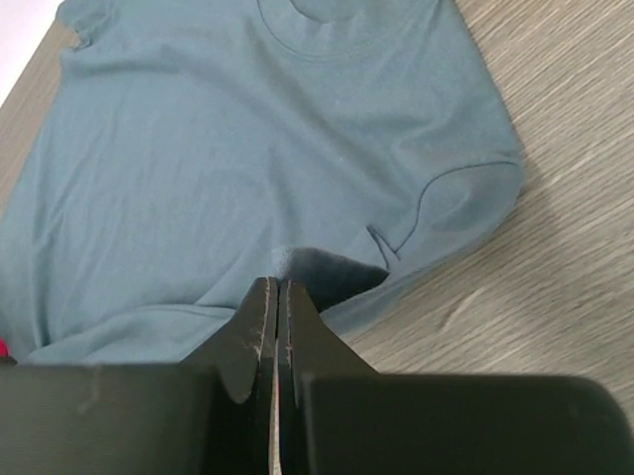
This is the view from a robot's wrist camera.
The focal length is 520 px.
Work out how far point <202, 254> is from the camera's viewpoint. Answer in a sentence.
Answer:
The distance between the lens and point <202, 254> is 42.0 cm.
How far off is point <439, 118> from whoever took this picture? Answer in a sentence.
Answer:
The z-distance from the camera to point <439, 118> is 30.9 cm.
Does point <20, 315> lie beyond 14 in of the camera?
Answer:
Yes.
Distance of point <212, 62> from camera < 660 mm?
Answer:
Yes.
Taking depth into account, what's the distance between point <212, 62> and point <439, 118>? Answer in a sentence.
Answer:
Taking depth into account, point <212, 62> and point <439, 118> are 21.1 cm apart.
